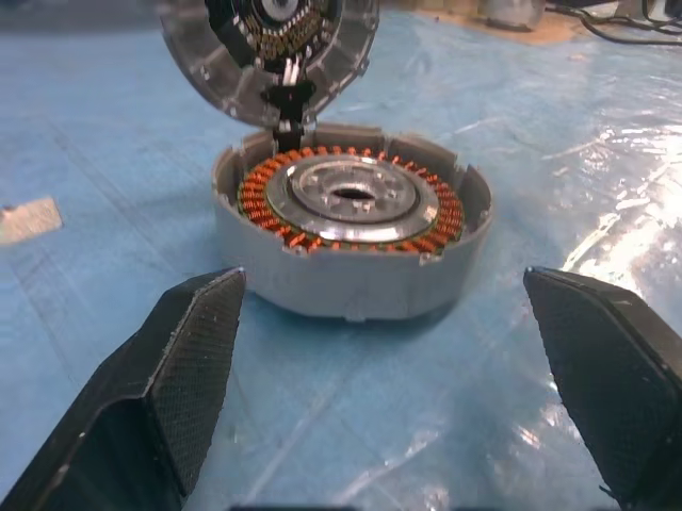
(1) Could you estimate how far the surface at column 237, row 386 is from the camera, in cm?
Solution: Maybe 10.8 cm.
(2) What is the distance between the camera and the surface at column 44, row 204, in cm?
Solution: It's about 16.6 cm away.
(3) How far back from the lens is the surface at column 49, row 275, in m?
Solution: I'd say 0.135 m.
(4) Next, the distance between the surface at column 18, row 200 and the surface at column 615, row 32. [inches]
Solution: I get 30.4 in.
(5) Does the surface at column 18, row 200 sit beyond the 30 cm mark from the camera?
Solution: no
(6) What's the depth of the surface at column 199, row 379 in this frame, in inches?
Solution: Roughly 3.0 in from the viewpoint.
